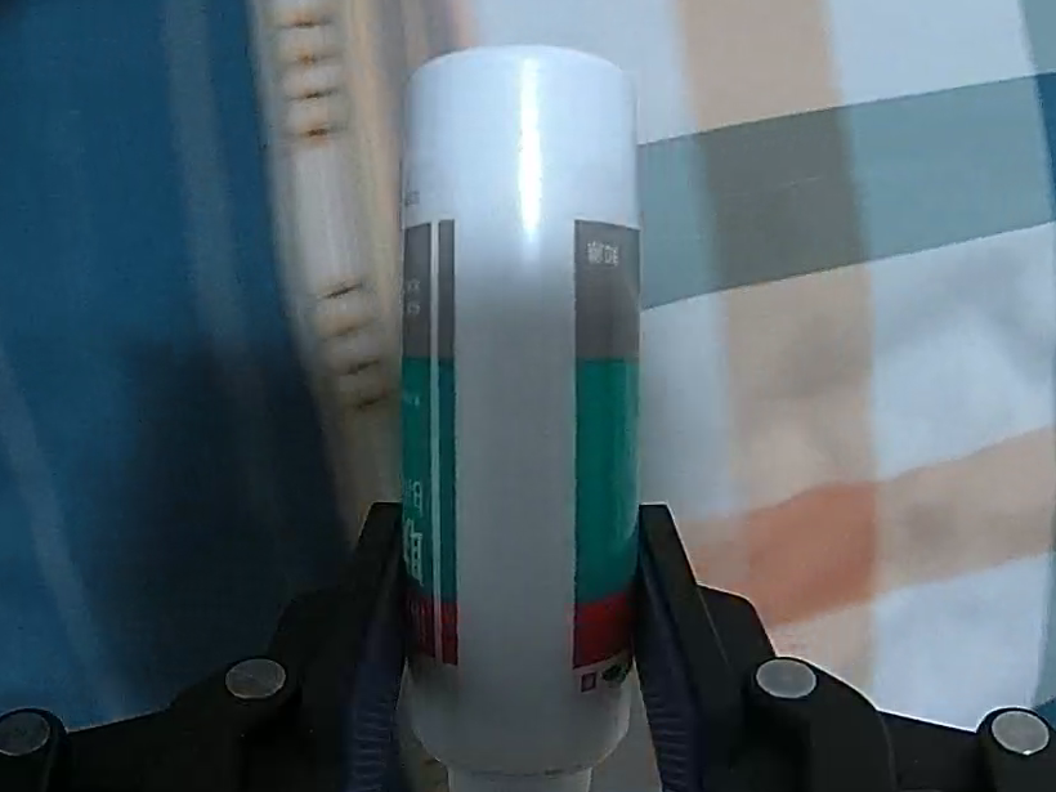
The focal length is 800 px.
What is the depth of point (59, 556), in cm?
15.5
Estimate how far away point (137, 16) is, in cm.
13.5
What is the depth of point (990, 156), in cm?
12.6
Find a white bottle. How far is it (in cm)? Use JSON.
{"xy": [519, 429], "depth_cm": 9.6}
